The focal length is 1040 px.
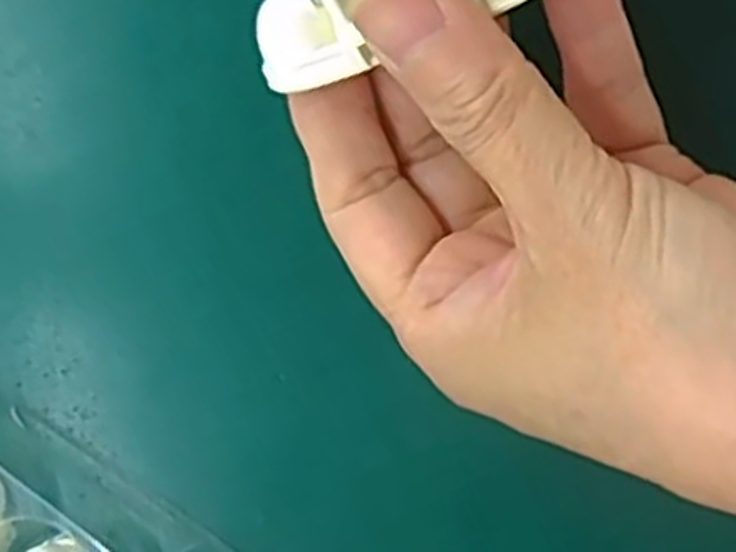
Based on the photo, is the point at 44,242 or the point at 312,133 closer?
the point at 312,133

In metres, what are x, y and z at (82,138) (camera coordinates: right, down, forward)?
(-0.073, -0.035, 0.276)

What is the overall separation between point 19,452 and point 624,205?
16.1cm

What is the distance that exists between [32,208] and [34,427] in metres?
0.06

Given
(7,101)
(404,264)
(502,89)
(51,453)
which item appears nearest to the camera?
(502,89)

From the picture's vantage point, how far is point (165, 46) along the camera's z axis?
280 mm

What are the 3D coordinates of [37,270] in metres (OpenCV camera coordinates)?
(-0.082, -0.001, 0.267)

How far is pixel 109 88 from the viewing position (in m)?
0.28

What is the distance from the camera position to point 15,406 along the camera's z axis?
25.8 cm

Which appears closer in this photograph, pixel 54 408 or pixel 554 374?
pixel 554 374

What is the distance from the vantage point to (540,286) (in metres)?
0.18

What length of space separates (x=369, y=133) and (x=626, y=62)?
5.3 centimetres

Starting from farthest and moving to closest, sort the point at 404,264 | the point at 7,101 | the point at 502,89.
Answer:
the point at 7,101, the point at 404,264, the point at 502,89

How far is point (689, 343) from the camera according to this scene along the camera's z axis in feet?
0.54

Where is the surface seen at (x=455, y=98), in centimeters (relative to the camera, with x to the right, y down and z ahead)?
(1.5, -3.0, 18.0)

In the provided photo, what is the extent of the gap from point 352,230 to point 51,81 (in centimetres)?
11.2

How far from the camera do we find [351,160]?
215 mm

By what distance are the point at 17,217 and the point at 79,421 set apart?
5.6 cm

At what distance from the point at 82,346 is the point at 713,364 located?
160 mm

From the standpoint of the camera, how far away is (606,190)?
17.4cm

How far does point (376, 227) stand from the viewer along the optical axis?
211 millimetres

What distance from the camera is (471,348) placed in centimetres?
19.5

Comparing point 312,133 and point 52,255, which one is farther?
point 52,255
